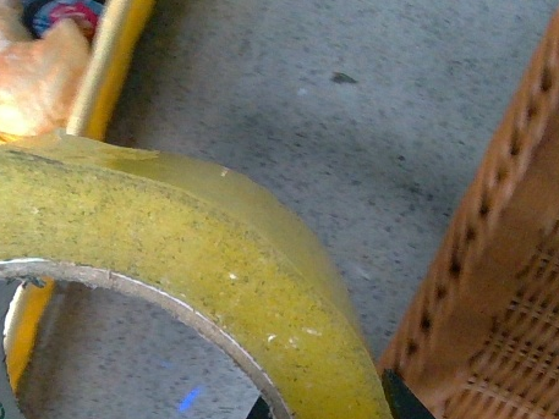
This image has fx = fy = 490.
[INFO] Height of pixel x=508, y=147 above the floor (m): 0.064
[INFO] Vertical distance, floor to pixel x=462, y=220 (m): 0.064
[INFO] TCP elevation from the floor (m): 0.145
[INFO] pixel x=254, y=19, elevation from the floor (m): 0.000
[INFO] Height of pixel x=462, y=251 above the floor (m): 0.064
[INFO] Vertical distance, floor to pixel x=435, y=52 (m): 0.000
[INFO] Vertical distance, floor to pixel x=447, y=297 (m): 0.064
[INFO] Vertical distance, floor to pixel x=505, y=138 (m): 0.064
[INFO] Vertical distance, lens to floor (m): 0.244
